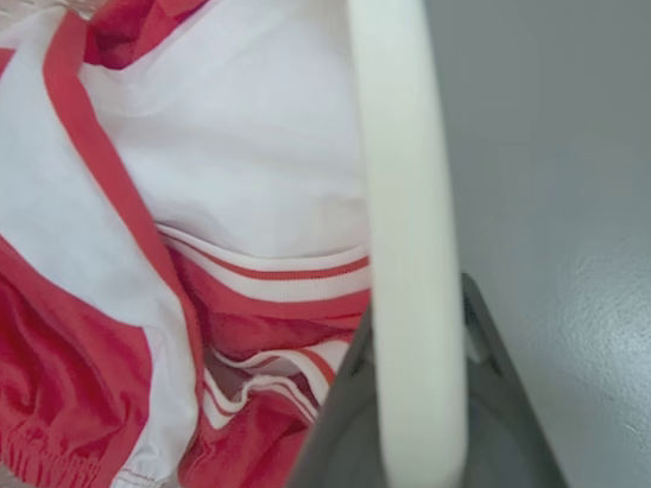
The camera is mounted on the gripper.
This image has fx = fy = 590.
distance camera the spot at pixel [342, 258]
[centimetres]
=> 17.9 cm
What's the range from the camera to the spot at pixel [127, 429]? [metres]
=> 0.203 m
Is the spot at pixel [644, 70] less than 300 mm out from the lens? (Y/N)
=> Y
